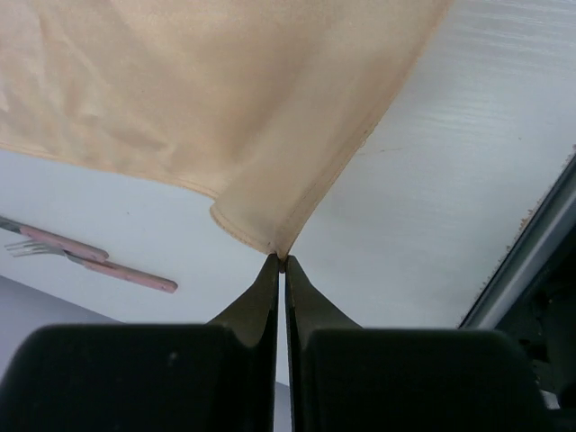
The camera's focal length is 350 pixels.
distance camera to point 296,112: 19.3 centimeters
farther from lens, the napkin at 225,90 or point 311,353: the napkin at 225,90
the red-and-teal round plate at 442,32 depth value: not in the image
